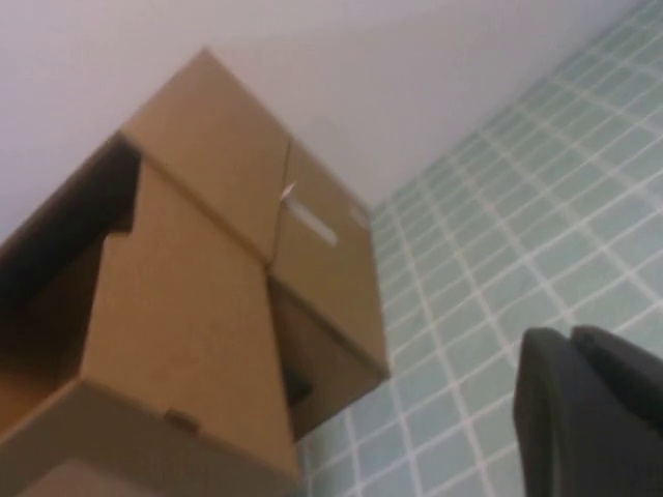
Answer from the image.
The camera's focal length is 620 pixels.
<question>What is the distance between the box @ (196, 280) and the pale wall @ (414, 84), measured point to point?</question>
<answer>18.2 inches</answer>
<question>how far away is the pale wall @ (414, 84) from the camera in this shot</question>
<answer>29.1 inches</answer>
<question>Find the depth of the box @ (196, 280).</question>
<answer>14.7 inches</answer>
